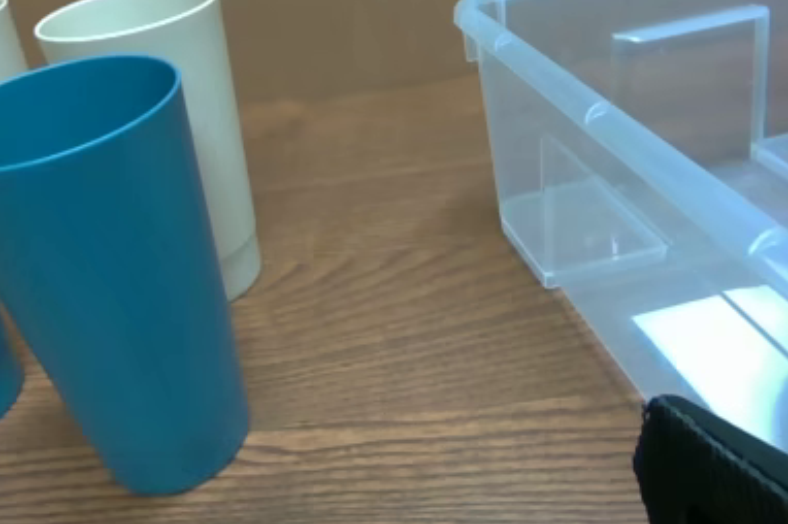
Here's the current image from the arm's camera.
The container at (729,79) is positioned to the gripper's right.
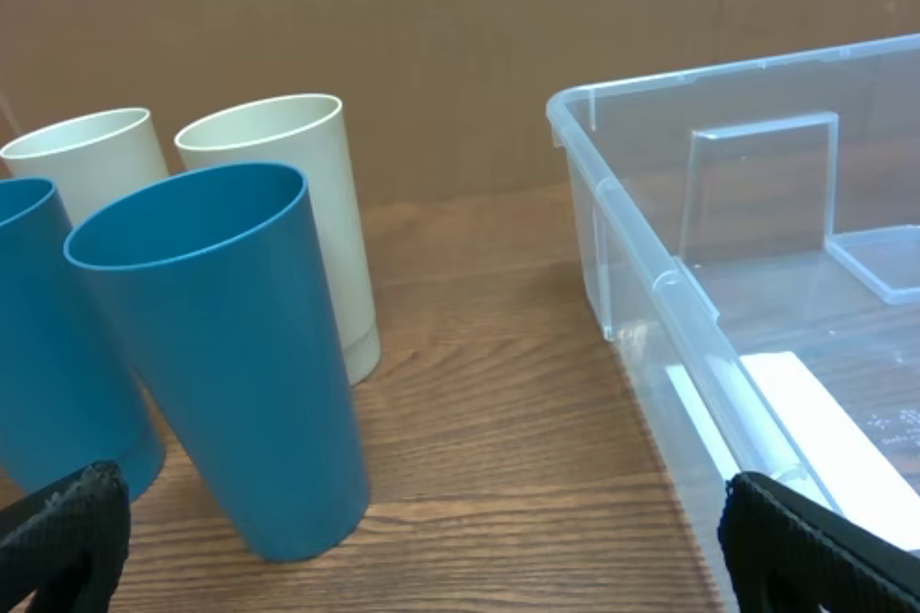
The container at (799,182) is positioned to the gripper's right.
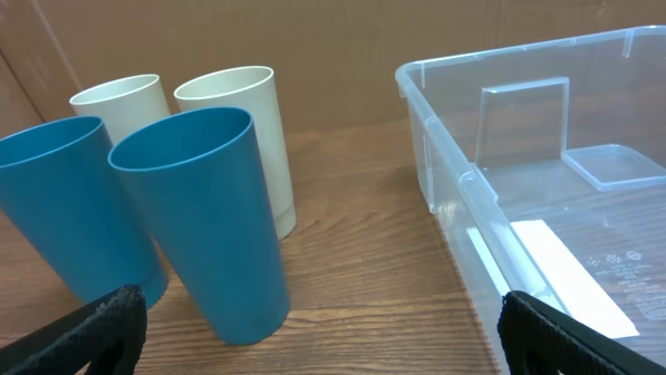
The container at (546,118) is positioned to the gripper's right.
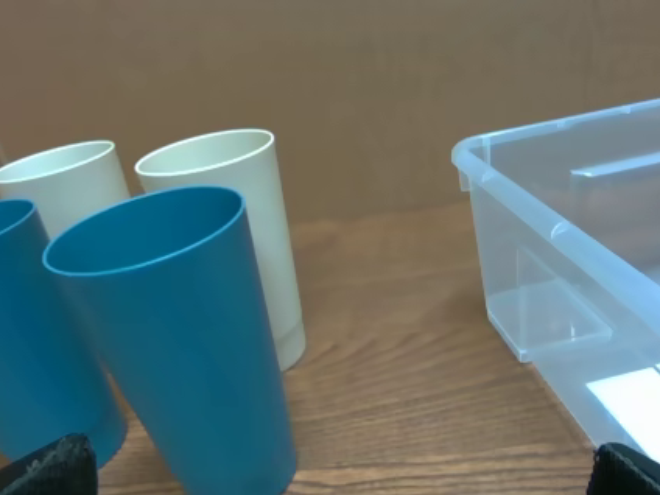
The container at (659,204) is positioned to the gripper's right.
